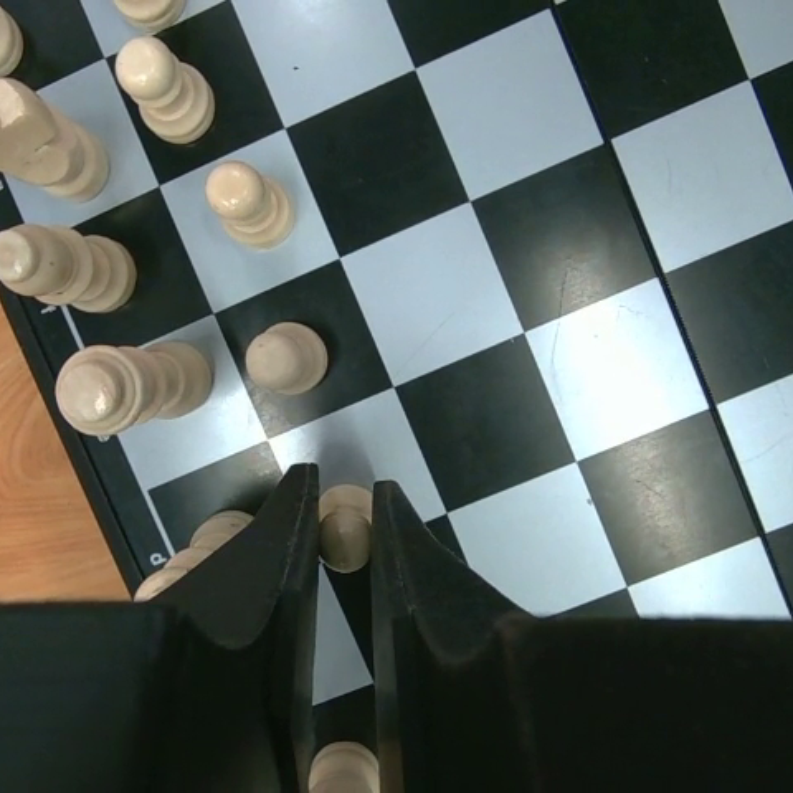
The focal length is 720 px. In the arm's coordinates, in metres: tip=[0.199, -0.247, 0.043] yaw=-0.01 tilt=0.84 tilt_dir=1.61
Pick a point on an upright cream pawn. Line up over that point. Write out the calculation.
Upright cream pawn: pixel (347, 516)
Going straight down, the gripper lands at: (350, 482)
Offset right in the picture ≈ 0.001 m
Offset up in the picture ≈ -0.004 m
Picture right, in the arm's axes = (cos(yaw), sin(yaw)) = (cos(-0.01), sin(-0.01)) = (1.000, -0.010)
Picture up, in the arm's axes = (-sin(yaw), cos(yaw)) = (0.010, 1.000)
Move = offset right · picture right + offset up · picture up = 0.001 · (1.000, -0.010) + (-0.004) · (0.010, 1.000) = (0.001, -0.004) m
Goal = tip + move = (0.199, -0.247) + (0.001, -0.004) = (0.200, -0.251) m
Length of the move = √(0.001² + (-0.004)²) = 0.004 m
Lined up before moving (within 0.02 m)? 0.004 < 0.02, so yes
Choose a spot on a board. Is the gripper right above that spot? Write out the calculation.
Board: pixel (628, 331)
Going straight down, the gripper lands at: (350, 482)
Offset right in the picture ≈ 0.062 m
Offset up in the picture ≈ 0.036 m
Picture right, in the arm's axes = (cos(yaw), sin(yaw)) = (cos(-0.01), sin(-0.01)) = (1.000, -0.010)
Picture up, in the arm's axes = (-sin(yaw), cos(yaw)) = (0.010, 1.000)
Move = offset right · picture right + offset up · picture up = 0.062 · (1.000, -0.010) + 0.036 · (0.010, 1.000) = (0.062, 0.035) m
Goal = tip + move = (0.199, -0.247) + (0.062, 0.035) = (0.261, -0.212) m
Length of the move = √(0.062² + 0.035²) = 0.071 m
Lined up (within 0.02 m)? 0.071 ≥ 0.02, so no
